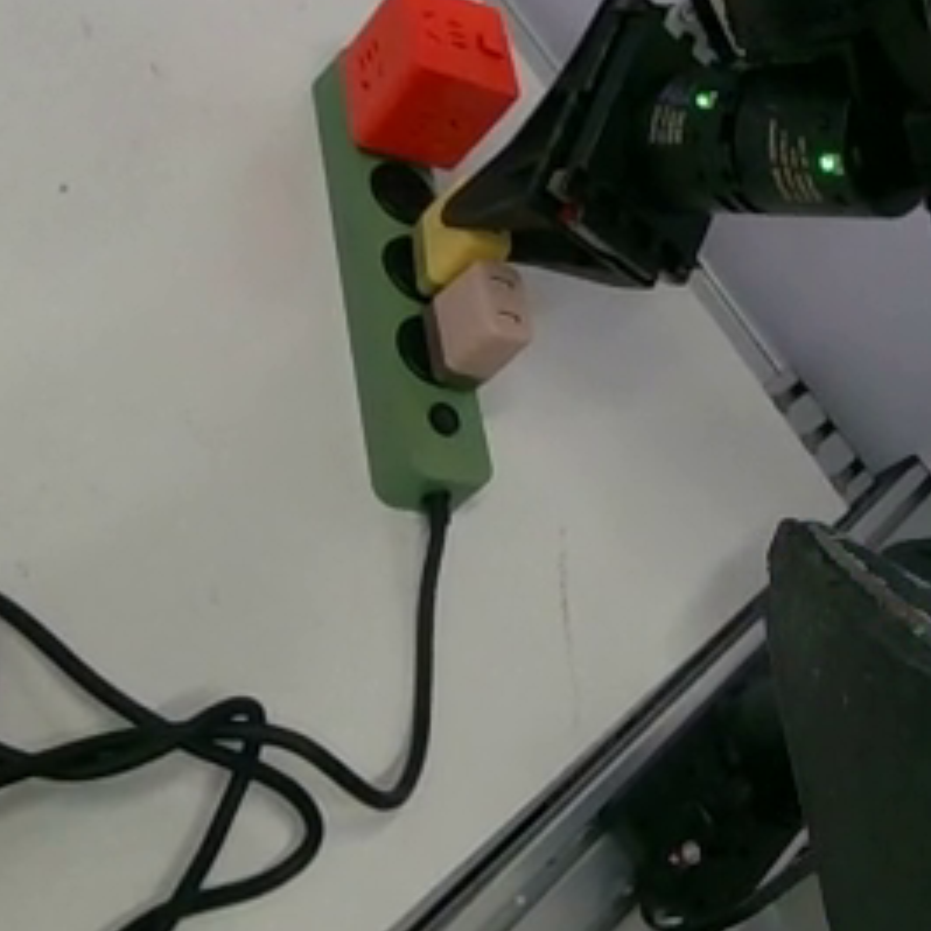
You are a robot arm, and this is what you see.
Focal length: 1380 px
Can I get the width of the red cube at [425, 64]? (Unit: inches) 2.9 inches.
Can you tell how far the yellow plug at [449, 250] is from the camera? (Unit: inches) 23.9 inches.
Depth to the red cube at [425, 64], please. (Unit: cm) 61.2 centimetres.
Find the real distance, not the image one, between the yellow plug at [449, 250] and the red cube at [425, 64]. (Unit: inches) 3.3 inches.
